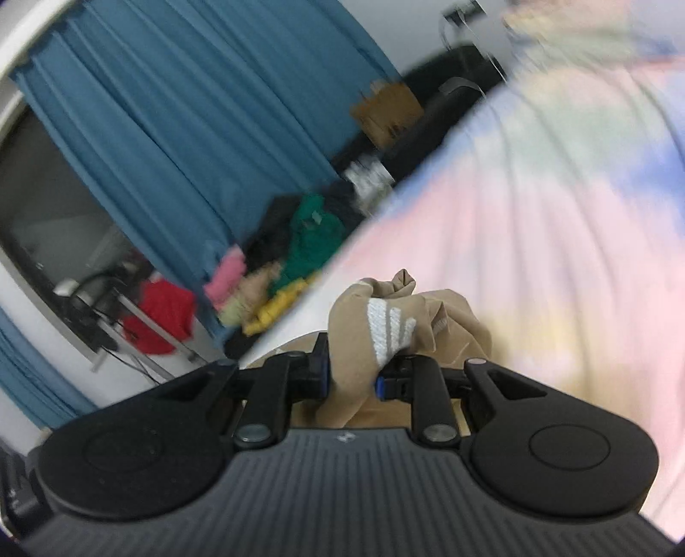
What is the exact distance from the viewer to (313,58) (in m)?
1.308

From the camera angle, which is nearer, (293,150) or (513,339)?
(513,339)

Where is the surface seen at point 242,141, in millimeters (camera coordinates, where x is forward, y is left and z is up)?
(1311, 471, 555)

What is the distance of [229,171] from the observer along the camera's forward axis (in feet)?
4.340

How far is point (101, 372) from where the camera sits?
4.237 ft

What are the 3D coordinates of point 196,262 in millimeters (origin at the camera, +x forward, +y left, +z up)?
(1306, 665, 9)

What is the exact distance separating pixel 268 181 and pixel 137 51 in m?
0.982

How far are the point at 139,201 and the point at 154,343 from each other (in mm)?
611

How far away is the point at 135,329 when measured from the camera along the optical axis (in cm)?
102.0

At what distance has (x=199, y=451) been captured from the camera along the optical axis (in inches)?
1.85

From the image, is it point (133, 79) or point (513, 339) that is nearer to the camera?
point (513, 339)

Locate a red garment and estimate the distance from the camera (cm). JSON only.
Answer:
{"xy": [161, 317], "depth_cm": 106.6}

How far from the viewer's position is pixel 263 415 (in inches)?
2.44

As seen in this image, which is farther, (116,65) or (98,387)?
(98,387)

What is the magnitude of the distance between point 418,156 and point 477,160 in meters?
0.458

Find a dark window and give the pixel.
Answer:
(52, 205)

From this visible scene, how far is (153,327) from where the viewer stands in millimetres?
1041

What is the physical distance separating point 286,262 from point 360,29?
4.123ft

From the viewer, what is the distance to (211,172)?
1.294 meters
